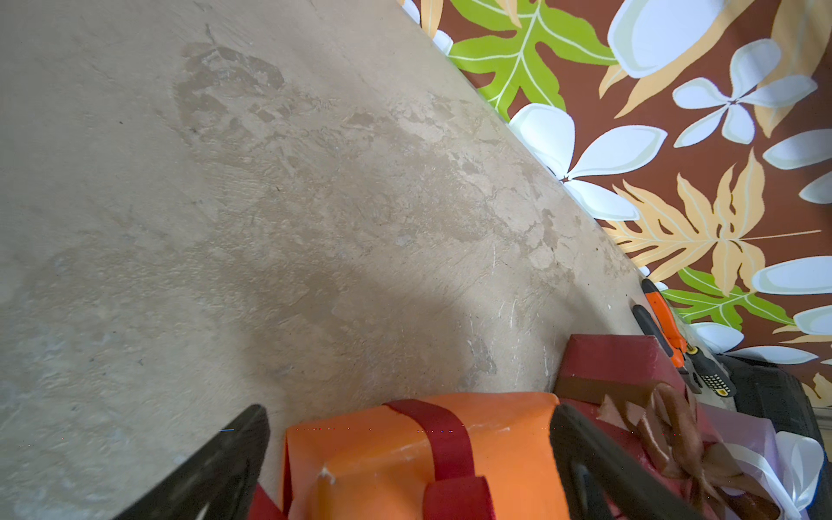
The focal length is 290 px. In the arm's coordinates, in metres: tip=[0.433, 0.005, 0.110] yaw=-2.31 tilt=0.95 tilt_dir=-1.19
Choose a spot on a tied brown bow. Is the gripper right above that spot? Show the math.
Tied brown bow: at (648, 408)
Spot straight below the gripper: (328, 399)
Gap right in the image ~ 0.187 m
Gap up in the image ~ -0.007 m
Image right, in the arm's axes = (cos(yaw), sin(yaw)) = (cos(-2.31), sin(-2.31)) = (-0.674, -0.739)
Image up, in the arm's axes = (-sin(yaw), cos(yaw)) = (0.739, -0.674)
Move = gap right * image right + gap up * image up = 0.187 * (-0.674, -0.739) + (-0.007) * (0.739, -0.674) = (-0.131, -0.133) m
New position = tip + move = (0.433, 0.005) + (-0.131, -0.133) = (0.302, -0.128) m
Length of the move = sqrt((-0.131)**2 + (-0.133)**2) = 0.187 m
Lined up (within 0.02 m)? 0.187 >= 0.02, so no
